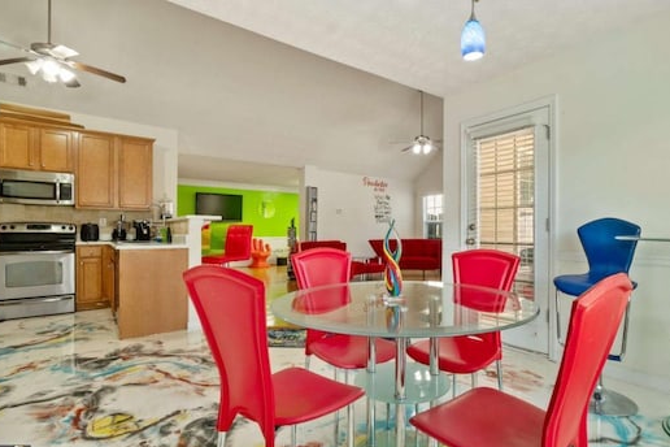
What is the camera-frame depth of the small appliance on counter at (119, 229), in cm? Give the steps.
Edges: (120, 214), (120, 241)
Actual span across the line of sight: about 38.8 cm
Apparent span = 241 - 214 = 27 px
Focal length: about 350 px
Depth = focal length * actual span / apparent span = 350 * 38.8 / 27 = 503.0 cm
